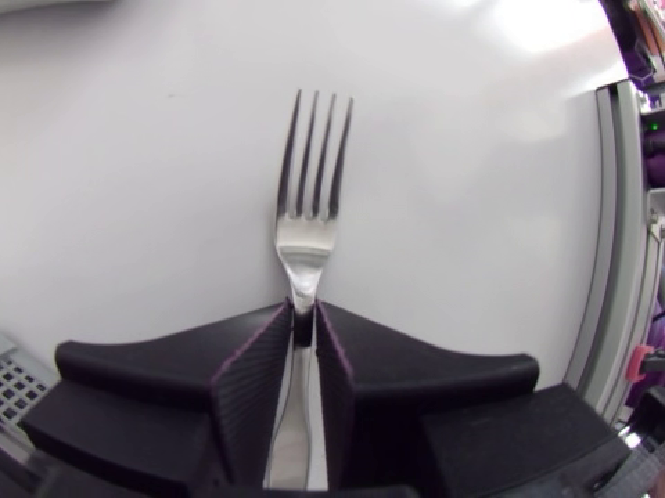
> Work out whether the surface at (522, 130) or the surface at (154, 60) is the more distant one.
the surface at (522, 130)
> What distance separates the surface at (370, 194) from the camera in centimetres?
12 cm
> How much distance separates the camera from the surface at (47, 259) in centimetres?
9 cm
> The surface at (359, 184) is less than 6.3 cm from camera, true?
no
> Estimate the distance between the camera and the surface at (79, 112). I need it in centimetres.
9 cm
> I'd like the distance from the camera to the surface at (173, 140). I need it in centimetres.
10 cm
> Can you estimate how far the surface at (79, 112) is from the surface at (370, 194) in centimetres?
13 cm
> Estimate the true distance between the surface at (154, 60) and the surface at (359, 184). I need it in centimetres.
10 cm
